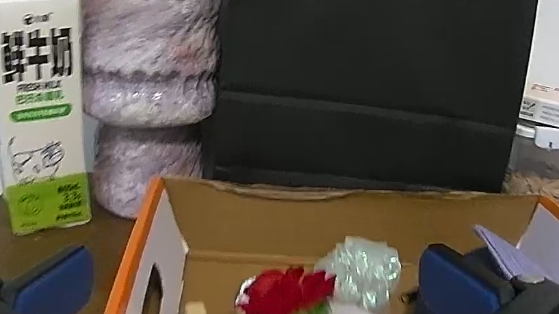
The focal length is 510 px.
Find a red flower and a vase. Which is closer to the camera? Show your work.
Red flower: pixel (280, 295), depth ~ 23.9 cm
Vase: pixel (150, 5), depth ~ 37.5 cm
Compare the depths: 23.9 < 37.5
Closer: red flower
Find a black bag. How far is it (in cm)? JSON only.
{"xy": [379, 14], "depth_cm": 38.1}
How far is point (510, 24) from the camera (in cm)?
36.3
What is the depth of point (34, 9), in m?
0.353
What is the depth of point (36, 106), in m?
0.373
